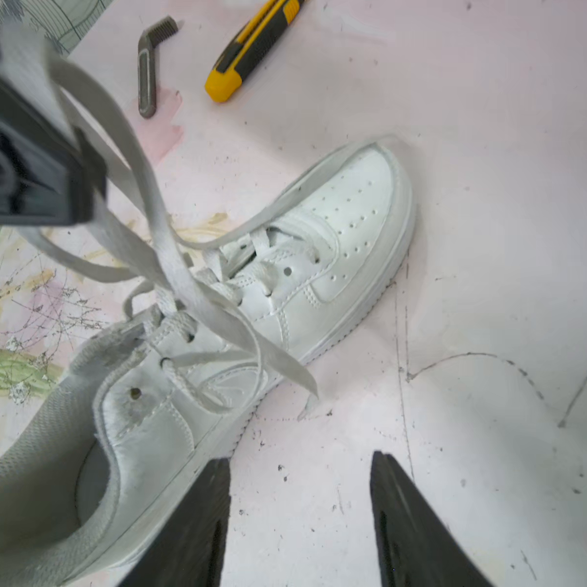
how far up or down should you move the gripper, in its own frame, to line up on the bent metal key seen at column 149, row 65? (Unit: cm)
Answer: 13.0 cm up
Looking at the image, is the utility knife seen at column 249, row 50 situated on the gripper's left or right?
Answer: left
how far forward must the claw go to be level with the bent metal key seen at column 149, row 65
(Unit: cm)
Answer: roughly 36.7 cm
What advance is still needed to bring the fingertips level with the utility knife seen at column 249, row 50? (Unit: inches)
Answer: roughly 11.8 in
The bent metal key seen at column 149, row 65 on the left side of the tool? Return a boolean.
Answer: true
